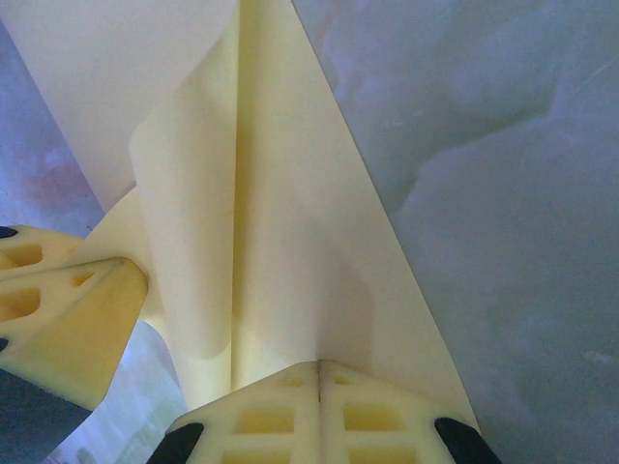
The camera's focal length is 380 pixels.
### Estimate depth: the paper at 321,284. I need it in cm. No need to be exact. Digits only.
8

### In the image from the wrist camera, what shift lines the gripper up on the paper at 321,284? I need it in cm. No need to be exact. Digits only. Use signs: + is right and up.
[0, 3]

